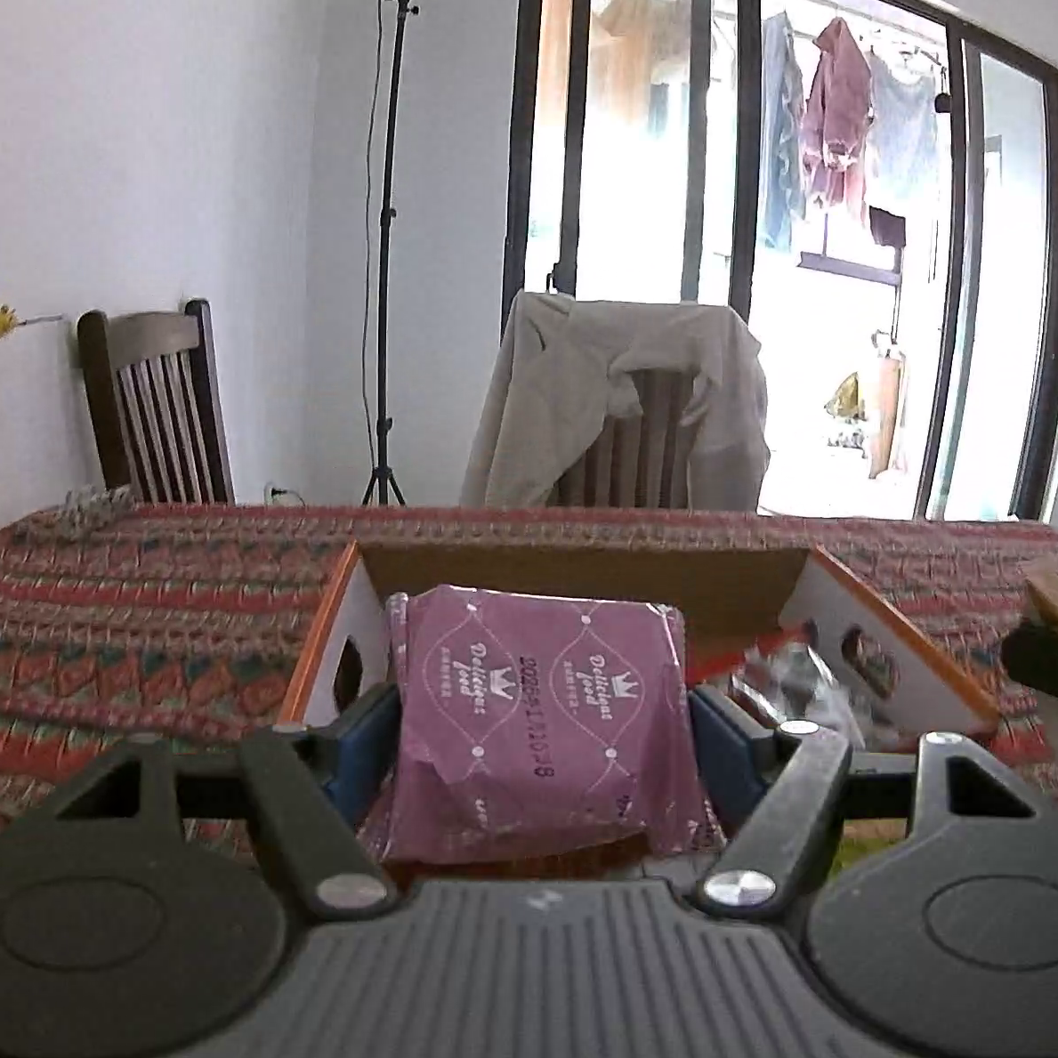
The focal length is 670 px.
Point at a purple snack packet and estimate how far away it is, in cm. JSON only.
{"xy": [545, 716], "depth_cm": 12.6}
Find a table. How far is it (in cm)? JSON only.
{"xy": [109, 583], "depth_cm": 48.0}
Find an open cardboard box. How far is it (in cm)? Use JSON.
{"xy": [579, 578], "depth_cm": 44.3}
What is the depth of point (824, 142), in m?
2.29
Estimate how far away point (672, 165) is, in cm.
190.7
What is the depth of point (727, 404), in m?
1.18
